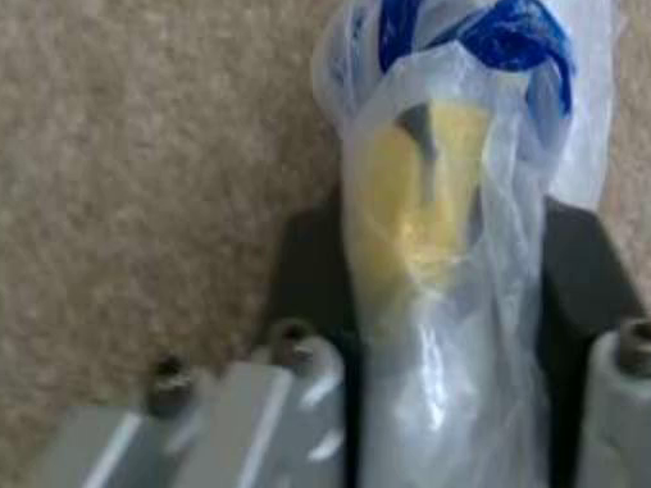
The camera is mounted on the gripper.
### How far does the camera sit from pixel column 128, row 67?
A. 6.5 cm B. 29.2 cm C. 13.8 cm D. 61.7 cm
C

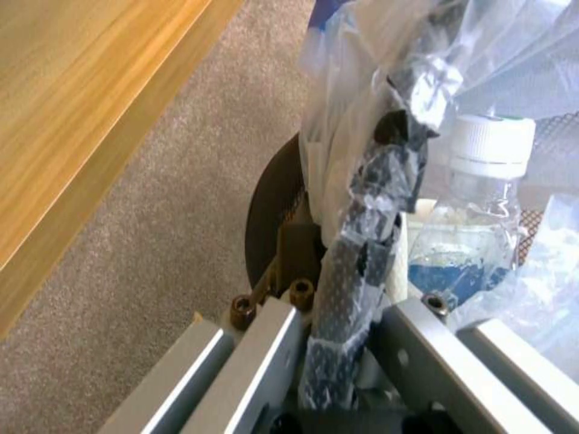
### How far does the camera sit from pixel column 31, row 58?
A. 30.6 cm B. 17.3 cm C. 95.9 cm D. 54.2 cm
A

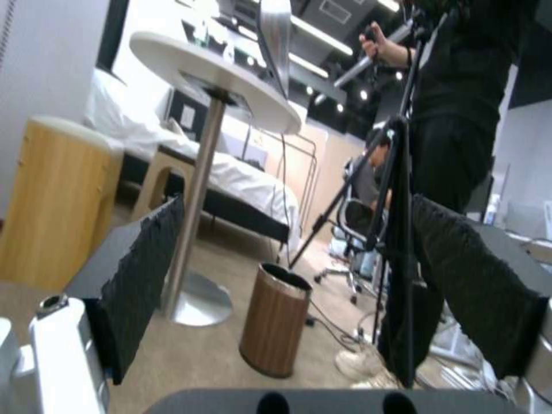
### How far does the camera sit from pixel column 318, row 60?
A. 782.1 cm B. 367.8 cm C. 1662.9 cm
A

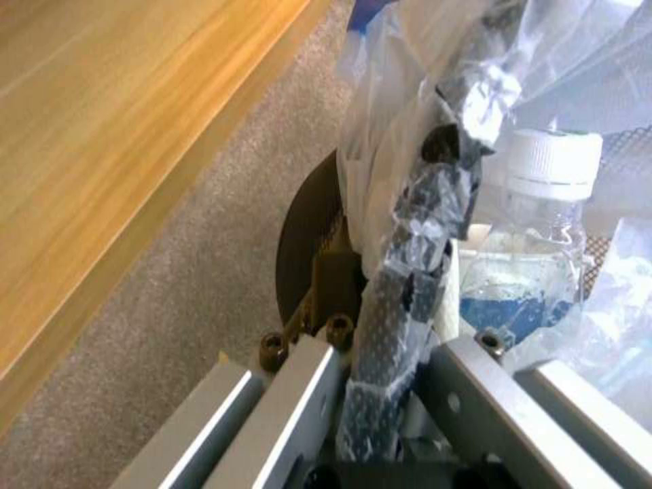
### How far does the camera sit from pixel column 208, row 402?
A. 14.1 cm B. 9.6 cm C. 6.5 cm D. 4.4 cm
C

